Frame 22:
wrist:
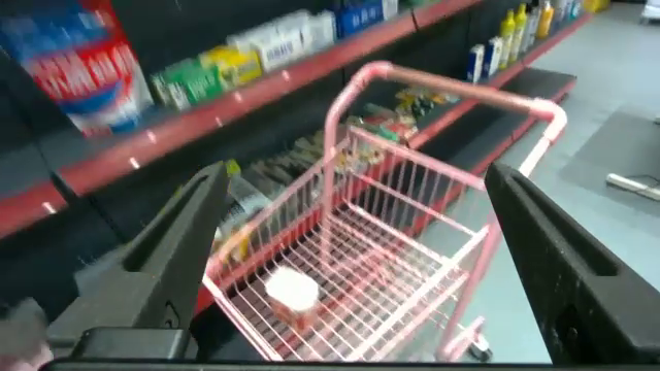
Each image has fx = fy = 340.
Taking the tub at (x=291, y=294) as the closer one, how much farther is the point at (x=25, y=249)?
The distance from the camera to the point at (x=25, y=249) exceeds that to the tub at (x=291, y=294) by 0.20 metres.

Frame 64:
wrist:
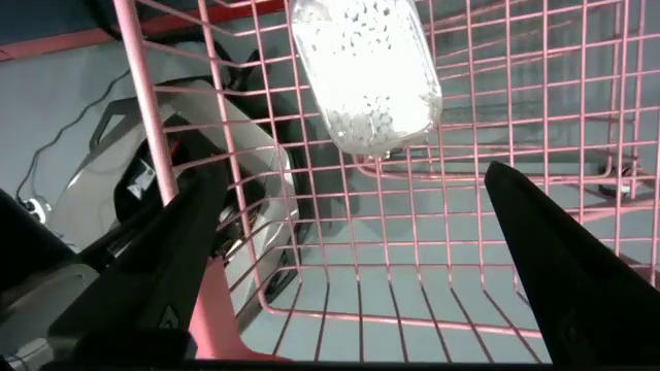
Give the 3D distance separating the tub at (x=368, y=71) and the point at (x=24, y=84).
The distance of the tub at (x=368, y=71) from the point at (x=24, y=84) is about 1.38 metres.

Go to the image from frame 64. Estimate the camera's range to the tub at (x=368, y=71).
The depth of the tub at (x=368, y=71) is 0.19 metres.

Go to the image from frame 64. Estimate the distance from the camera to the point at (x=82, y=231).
The camera is separated from the point at (x=82, y=231) by 0.85 metres.

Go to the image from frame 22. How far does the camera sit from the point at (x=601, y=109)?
In camera coordinates, the point at (x=601, y=109) has a depth of 2.07 metres.

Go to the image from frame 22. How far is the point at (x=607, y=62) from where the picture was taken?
The distance from the camera to the point at (x=607, y=62) comes out to 2.43 metres.

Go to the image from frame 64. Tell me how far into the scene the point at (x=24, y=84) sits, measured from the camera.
The point at (x=24, y=84) sits 1.09 metres from the camera.

